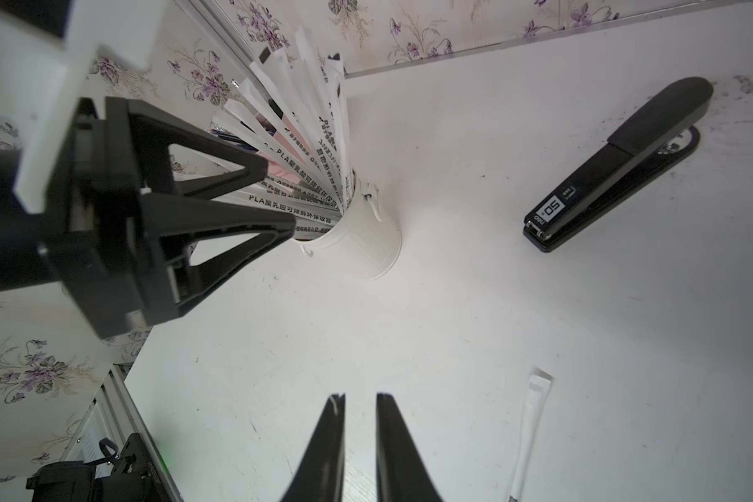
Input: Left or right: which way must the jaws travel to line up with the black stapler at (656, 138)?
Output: right
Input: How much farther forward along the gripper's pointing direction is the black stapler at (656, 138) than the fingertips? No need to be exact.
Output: 0.16 meters
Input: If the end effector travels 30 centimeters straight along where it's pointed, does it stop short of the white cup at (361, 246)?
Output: no
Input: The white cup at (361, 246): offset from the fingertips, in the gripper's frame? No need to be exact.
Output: right by 0.01 meters, then down by 0.04 meters, then forward by 0.20 meters
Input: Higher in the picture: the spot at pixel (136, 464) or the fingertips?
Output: the fingertips
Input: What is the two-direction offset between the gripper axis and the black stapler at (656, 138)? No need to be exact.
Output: right by 0.23 meters, then up by 0.06 meters
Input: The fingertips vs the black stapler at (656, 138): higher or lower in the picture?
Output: lower
